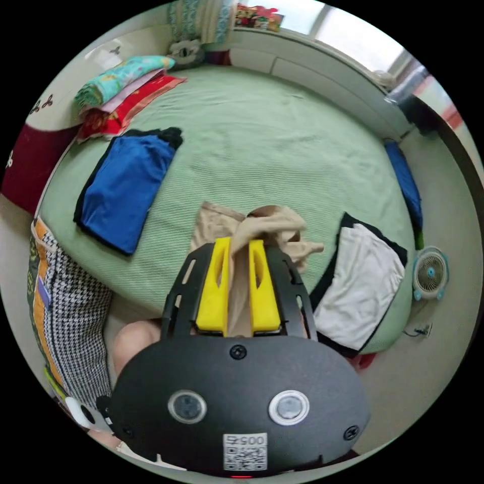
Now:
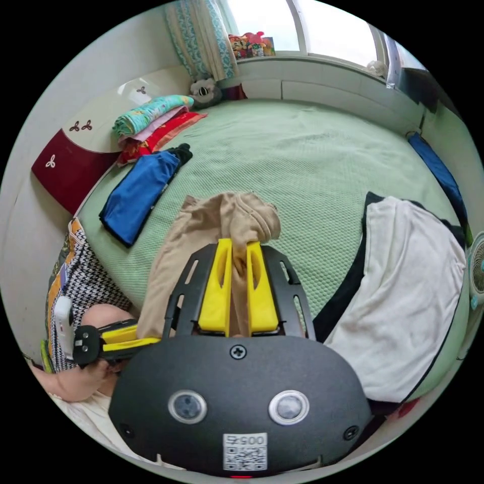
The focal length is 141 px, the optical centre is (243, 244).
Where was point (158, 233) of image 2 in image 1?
[165, 240]
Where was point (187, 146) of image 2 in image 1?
[178, 131]
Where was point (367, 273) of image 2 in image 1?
[336, 275]
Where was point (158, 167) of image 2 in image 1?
[148, 159]
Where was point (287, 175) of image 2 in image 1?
[286, 186]
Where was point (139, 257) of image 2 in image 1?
[149, 267]
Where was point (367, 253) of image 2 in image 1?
[337, 263]
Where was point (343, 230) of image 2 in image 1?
[323, 242]
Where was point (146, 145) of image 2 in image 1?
[115, 116]
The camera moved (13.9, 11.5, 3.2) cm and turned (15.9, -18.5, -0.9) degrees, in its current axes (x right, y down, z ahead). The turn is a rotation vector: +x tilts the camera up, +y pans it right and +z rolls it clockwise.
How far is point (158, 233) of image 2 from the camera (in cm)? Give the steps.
Match in image 1: (165, 240)
Lens distortion: too large to triangulate
Estimated depth ≈ 33.0 cm
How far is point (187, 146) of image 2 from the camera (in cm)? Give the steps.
Match in image 1: (178, 131)
Lens distortion: too large to triangulate
Estimated depth ≈ 41.4 cm
